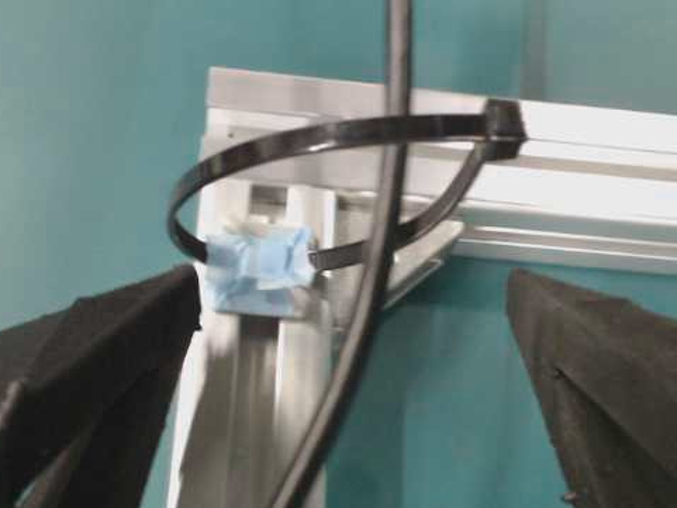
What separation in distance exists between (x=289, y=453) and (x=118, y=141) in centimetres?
9.5

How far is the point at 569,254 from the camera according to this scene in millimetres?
219

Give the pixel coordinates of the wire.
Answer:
(389, 187)

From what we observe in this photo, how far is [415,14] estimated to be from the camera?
0.253m

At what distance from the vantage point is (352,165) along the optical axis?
196 millimetres

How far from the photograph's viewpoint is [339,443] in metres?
0.202

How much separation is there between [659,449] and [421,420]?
0.117m

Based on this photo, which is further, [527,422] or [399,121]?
[527,422]

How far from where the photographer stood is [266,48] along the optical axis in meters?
0.242

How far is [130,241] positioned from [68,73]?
4.9 centimetres

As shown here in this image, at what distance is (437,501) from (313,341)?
5.0 cm

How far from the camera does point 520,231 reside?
0.691ft

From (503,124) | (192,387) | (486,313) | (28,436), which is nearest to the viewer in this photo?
(28,436)

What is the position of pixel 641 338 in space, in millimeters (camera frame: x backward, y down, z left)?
(-105, 10, -35)

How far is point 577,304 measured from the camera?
12.1 cm

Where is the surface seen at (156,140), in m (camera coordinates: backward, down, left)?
(-0.226, -0.028, 0.045)

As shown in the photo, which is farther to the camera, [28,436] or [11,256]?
[11,256]

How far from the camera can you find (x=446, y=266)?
0.224 meters
